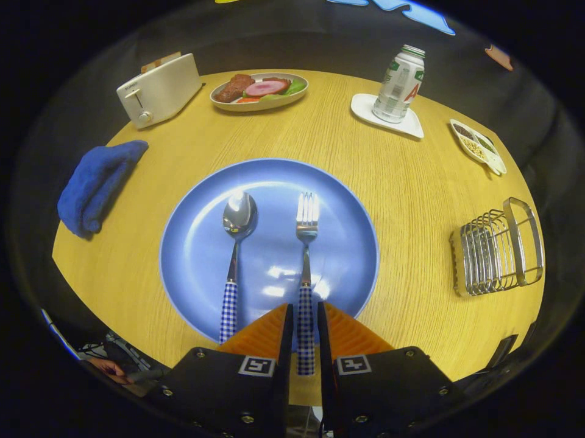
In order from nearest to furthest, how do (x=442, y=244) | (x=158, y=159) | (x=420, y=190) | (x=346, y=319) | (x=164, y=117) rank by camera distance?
1. (x=346, y=319)
2. (x=442, y=244)
3. (x=420, y=190)
4. (x=158, y=159)
5. (x=164, y=117)

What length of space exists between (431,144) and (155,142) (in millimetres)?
506

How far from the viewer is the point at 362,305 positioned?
135 millimetres

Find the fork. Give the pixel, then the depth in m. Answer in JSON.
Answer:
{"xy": [306, 255], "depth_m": 0.179}

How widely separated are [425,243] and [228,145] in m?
0.30

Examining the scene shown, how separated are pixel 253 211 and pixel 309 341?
0.14 m

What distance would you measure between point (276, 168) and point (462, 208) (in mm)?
266

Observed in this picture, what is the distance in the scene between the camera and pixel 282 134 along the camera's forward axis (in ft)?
0.89

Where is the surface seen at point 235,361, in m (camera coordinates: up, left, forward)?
(-0.071, 0.027, 0.063)

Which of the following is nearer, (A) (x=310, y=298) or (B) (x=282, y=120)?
(A) (x=310, y=298)

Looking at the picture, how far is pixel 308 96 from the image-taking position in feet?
1.11

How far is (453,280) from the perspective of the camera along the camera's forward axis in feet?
0.54

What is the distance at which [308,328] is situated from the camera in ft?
0.42

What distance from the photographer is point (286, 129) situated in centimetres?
27.8

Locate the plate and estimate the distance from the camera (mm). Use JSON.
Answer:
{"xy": [206, 244], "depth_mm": 183}

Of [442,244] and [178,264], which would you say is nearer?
[178,264]

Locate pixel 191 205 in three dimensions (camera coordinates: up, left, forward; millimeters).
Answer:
(16, 105, 189)

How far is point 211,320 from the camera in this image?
0.14 metres

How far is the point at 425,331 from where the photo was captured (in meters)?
0.14
